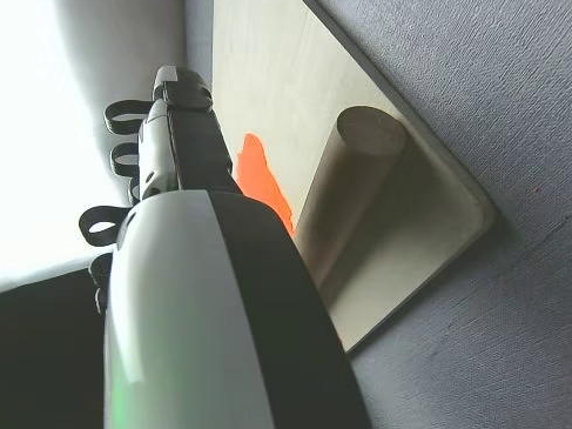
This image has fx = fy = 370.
the spot at (72, 333) observed depth = 0.501 metres
direct distance the spot at (72, 333)–the spot at (356, 353) = 0.450 metres
further back: the spot at (61, 49) or the spot at (566, 391) = the spot at (61, 49)
